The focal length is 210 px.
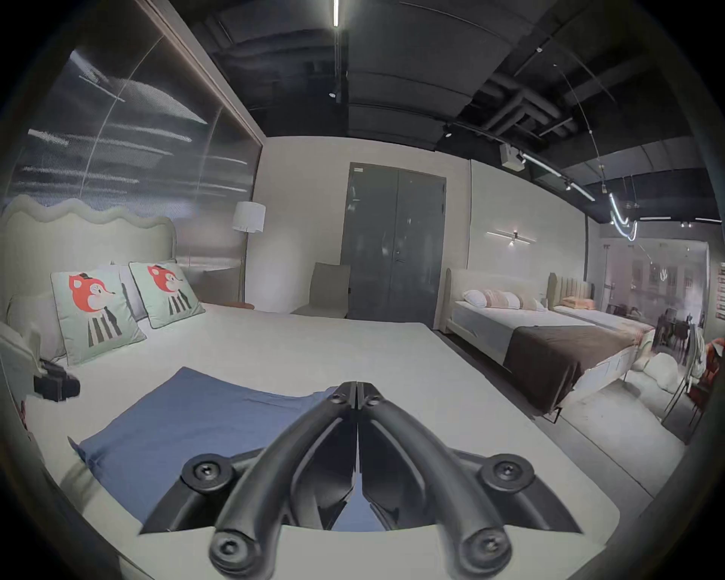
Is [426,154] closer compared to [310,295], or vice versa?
[310,295]

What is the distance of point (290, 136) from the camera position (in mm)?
2601

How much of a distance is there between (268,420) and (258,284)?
2.746 metres

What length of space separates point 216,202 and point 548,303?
17.743 feet

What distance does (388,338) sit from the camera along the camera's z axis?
1.074 m

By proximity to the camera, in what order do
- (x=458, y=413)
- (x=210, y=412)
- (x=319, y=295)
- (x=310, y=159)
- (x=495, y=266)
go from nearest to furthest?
(x=210, y=412), (x=458, y=413), (x=319, y=295), (x=310, y=159), (x=495, y=266)

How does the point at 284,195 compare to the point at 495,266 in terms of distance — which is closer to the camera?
the point at 284,195

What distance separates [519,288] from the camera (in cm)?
284.7

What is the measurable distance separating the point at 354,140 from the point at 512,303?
3241mm

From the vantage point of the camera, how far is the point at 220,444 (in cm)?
29.2

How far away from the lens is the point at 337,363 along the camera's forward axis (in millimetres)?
760

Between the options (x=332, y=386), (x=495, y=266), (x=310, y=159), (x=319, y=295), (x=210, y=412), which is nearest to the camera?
(x=210, y=412)

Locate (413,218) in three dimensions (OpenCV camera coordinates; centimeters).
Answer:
(72.0, -103.8, 288.0)

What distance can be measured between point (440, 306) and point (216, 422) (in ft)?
10.149

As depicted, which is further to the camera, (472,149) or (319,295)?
(472,149)

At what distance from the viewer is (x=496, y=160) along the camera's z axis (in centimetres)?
281.2

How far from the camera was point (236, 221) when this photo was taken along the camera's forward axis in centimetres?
197.0

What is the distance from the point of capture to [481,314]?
209.1 cm

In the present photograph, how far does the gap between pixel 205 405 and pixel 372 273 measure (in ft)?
8.756

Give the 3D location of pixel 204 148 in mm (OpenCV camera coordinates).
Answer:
(-1541, -1392, 1397)

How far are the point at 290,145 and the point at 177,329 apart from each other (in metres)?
2.996

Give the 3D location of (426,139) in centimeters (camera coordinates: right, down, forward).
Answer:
(91.8, -218.4, 249.7)

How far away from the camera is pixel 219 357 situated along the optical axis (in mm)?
645
